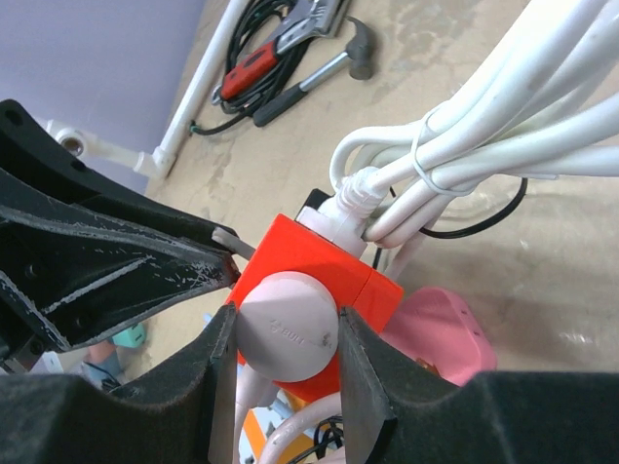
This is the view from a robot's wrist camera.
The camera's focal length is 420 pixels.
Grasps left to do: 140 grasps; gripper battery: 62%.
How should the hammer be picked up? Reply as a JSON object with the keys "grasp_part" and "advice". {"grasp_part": "handle", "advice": "Grip the handle firmly and allow for the heavy head."}
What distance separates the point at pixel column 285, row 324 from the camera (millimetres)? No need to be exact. Depth: 140 millimeters.
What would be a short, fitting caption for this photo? Robot gripper near bundled white cables
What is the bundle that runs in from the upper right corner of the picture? White cables tied together
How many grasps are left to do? 140 grasps
